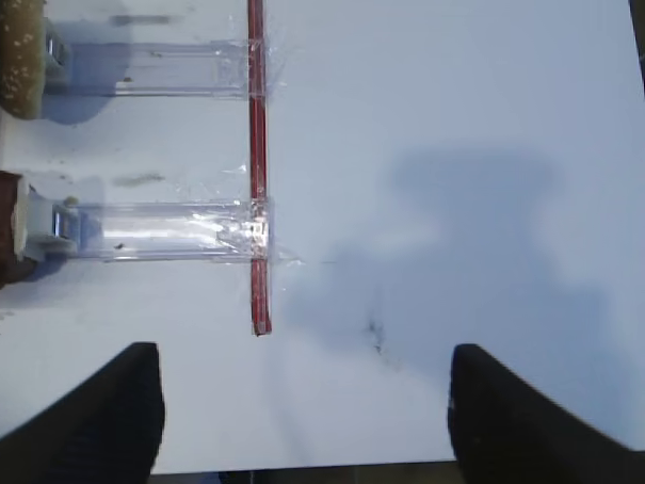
> How far is it from the fingertips to the red strip (cm)? Reply in plain English.
About 20.3 cm straight-line.
